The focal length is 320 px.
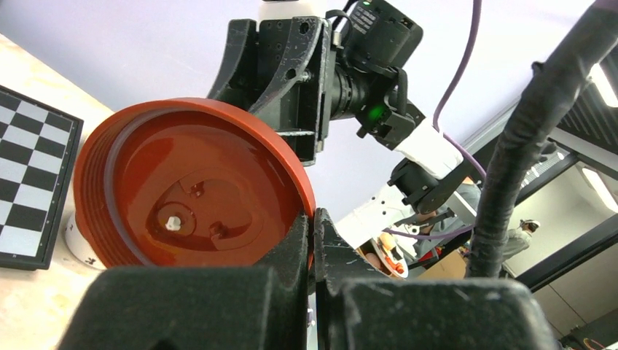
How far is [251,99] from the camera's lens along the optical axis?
24.2cm

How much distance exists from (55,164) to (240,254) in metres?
0.465

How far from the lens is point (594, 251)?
376.0 cm

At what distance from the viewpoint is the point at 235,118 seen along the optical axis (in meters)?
0.128

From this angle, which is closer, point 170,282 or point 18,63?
point 170,282

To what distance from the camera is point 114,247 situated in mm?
166

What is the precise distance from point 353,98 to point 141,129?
20.1 cm

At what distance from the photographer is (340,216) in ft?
3.177

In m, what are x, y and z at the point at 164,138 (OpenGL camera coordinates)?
(-0.070, 0.017, -0.146)

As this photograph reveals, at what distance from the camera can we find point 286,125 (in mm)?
223

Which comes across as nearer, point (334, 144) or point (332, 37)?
point (332, 37)

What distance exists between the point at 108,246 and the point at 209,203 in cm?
6.0

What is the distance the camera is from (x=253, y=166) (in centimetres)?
14.8

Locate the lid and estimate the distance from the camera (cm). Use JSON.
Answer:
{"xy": [189, 183], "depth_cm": 15.5}

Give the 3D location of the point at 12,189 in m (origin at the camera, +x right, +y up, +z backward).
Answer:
(-0.385, -0.019, -0.397)

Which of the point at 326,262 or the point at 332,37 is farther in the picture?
the point at 332,37

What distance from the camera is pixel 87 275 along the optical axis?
1.357ft

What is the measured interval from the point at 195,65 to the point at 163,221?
655mm
